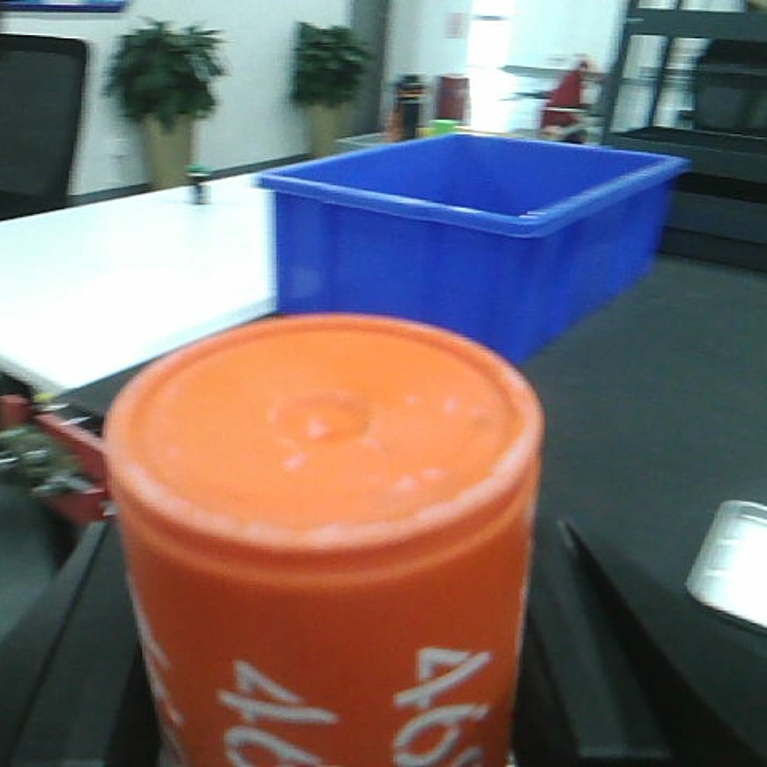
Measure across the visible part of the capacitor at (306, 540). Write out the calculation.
Real size ~ 4.0 cm
Endpoints: (122, 540), (532, 540)
Size in the image = 532 - 122 = 410 px
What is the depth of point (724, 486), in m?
0.656
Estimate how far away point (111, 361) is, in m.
0.947
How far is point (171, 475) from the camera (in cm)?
7.3
